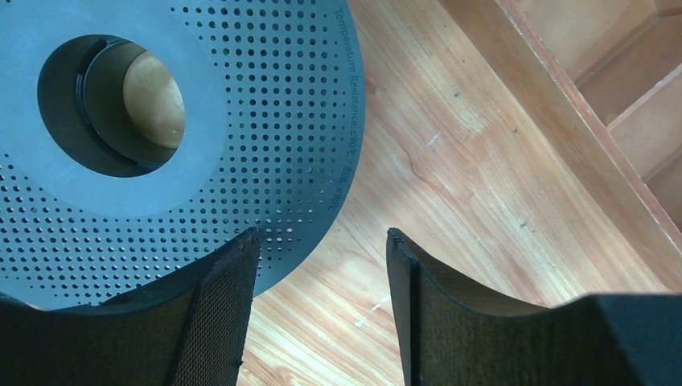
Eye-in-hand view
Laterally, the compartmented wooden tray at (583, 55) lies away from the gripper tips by 0.150m right.
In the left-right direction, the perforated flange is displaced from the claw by 0.107m left.
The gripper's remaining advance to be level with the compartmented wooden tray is 0.110m.
